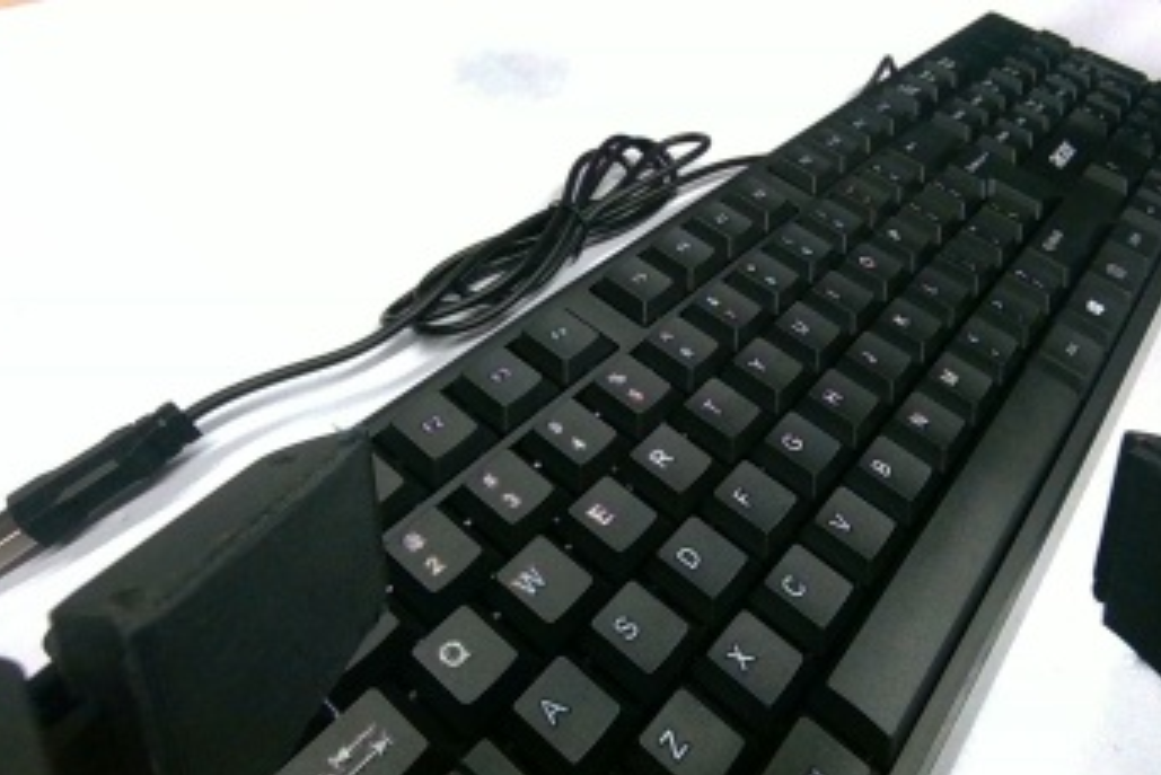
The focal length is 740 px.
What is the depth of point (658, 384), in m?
0.169
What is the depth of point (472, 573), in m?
0.135
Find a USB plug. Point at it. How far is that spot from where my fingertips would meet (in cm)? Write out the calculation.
Where the fingertips would meet: at (736, 454), depth: about 11.4 cm
USB plug: at (69, 499), depth: about 14.6 cm
Forward = object depth - fingertip depth = 14.6 - 11.4 = 3.2 cm
Right of the fingertips: about -13.0 cm
Down from the fingertips: about 1.1 cm
Straight-line distance = sqrt(forward^2 + right^2 + down^2) = sqrt(3.2^2 + (-13.0)^2 + 1.1^2) = 13.4 cm
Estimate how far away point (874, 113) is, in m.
0.269
